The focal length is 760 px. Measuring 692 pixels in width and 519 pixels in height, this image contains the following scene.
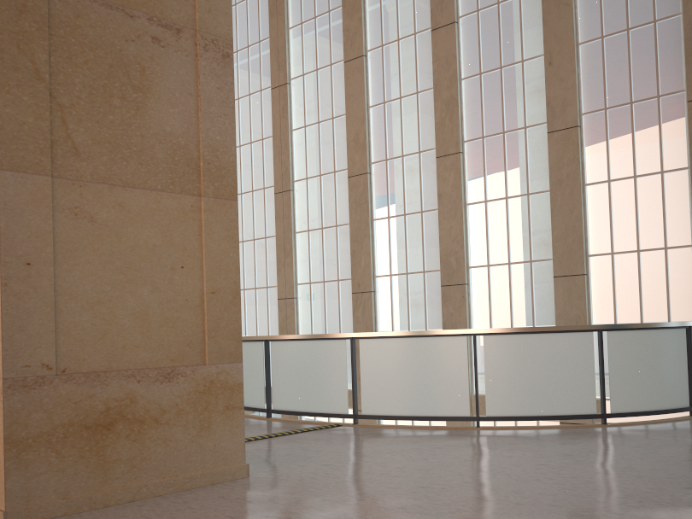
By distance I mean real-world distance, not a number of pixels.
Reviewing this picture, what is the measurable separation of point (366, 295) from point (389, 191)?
122 inches

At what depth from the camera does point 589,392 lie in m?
13.1

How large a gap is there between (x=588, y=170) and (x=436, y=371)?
7.23 metres

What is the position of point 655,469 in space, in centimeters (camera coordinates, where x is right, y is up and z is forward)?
(374, -254, 899)

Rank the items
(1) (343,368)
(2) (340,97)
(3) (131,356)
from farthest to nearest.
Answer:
(2) (340,97) > (1) (343,368) > (3) (131,356)

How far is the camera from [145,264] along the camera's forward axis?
28.5 ft

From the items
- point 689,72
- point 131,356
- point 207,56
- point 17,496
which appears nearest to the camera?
point 17,496

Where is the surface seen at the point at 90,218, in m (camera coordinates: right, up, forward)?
(-2.78, 0.45, 8.25)

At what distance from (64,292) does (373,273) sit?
14794mm

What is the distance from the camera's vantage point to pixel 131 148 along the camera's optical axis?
872cm

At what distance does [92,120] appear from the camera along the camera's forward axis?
839 centimetres

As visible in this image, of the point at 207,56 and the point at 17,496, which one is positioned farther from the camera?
the point at 207,56

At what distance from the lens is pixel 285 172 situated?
24890 millimetres

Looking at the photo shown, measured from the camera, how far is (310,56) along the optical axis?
80.5 ft

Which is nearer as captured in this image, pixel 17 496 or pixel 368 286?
pixel 17 496

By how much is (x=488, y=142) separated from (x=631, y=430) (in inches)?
377

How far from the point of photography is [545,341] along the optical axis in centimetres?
1318

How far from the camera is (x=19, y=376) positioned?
7473 mm

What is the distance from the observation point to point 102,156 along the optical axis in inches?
332

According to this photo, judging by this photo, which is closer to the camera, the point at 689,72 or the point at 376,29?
the point at 689,72

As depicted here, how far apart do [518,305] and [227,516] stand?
509 inches

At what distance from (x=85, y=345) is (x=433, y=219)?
14007 millimetres

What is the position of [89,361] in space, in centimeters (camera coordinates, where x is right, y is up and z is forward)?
(-276, -110, 807)
